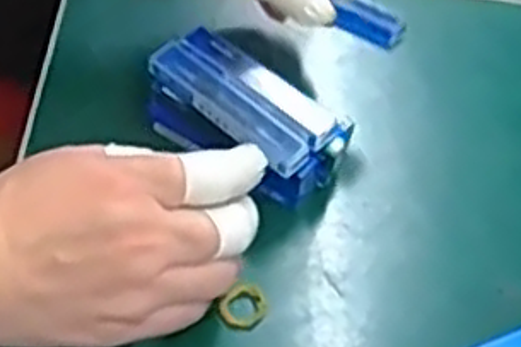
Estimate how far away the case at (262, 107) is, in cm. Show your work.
Opposite edges: (149, 57), (337, 169)
Real size ~ 10.7 cm
Size in pixels = sqrt((337 - 149)**2 + (169 - 57)**2) = 219 px
Focal length ~ 1020 px
Depth = focal length * real size / size in pixels = 1020 * 10.7 / 219 = 49.8 cm
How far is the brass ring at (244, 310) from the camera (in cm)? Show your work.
Opposite edges: (223, 324), (260, 291)
Real size ~ 2.2 cm
Size in pixels = sqrt((260 - 223)**2 + (324 - 291)**2) = 50 px
Depth = focal length * real size / size in pixels = 1020 * 2.2 / 50 = 44.9 cm
